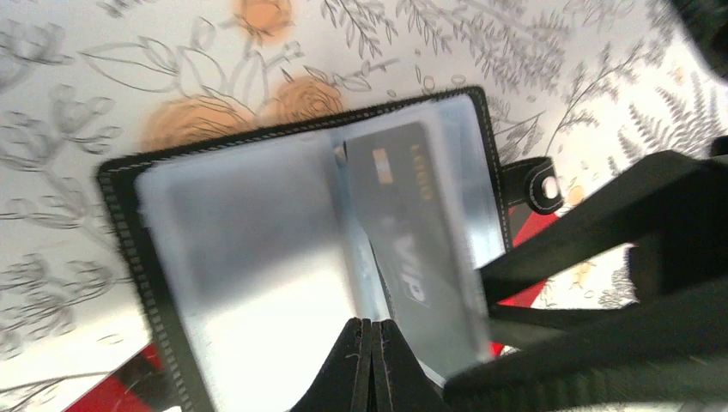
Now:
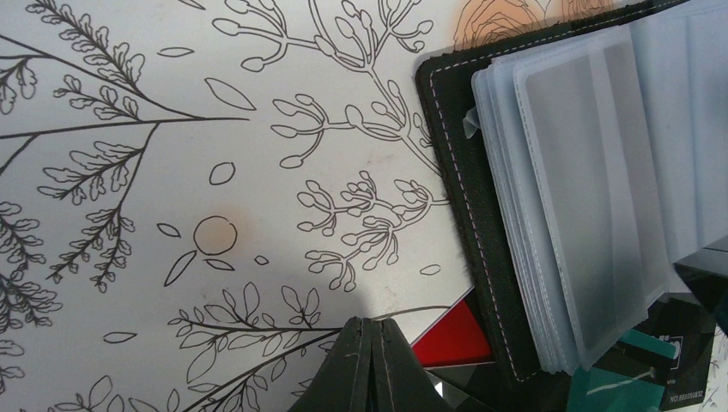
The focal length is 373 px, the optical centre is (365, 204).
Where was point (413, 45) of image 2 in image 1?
[96, 147]
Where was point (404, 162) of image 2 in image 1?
[81, 246]
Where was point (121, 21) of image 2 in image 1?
out of view
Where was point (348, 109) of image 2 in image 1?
[14, 202]
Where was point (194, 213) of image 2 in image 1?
out of view
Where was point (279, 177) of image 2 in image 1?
out of view
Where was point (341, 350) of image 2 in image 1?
on the gripper
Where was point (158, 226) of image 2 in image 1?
out of view
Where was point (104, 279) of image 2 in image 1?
out of view
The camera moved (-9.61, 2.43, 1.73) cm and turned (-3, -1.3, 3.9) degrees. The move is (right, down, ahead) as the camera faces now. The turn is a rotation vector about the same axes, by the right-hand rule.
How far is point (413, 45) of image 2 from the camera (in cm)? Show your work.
Match in image 1: (96, 147)
Lens distortion: small
Without the rotation = (96, 147) rotated by (3, 1.3, -3.9) degrees = (103, 146)
Parallax in x = 103 − 413 = -310 px
Pixels from centre = 103 − 365 = -262 px
Depth = (focal length × move right − pixels from centre × move ahead) ÷ parallax = (373 × (-9.61) − (-262) × 1.73) ÷ (-310) = (-3584.53 − (-453.26)) ÷ (-310) = -3131.27 ÷ (-310) = 10.1 cm
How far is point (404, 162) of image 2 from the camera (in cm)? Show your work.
Match in image 1: (81, 246)
Lens distortion: small
Without the rotation = (81, 246) rotated by (3, 1.3, -3.9) degrees = (98, 244)
Parallax in x = 98 − 404 = -306 px
Pixels from centre = 98 − 365 = -267 px
Depth = (focal length × move right − pixels from centre × move ahead) ÷ parallax = (373 × (-9.61) − (-267) × 1.73) ÷ (-306) = (-3584.53 − (-461.91)) ÷ (-306) = -3122.62 ÷ (-306) = 10.2 cm
